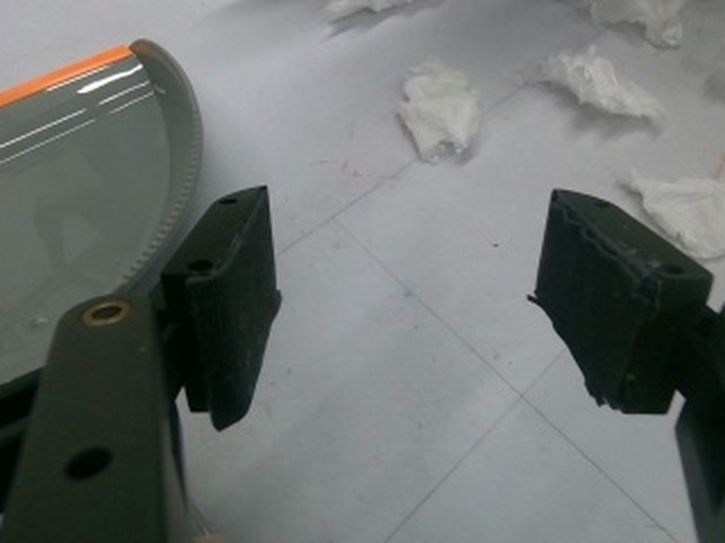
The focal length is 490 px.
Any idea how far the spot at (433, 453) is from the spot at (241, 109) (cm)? Roughly 16.4 cm
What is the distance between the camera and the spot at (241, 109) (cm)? Roughly 21.9 cm
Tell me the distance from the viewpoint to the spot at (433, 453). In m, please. Roughly 0.146 m
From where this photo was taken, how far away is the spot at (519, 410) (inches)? Roughly 6.0 in
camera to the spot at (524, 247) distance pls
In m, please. Roughly 0.184 m
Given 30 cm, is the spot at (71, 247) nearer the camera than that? Yes
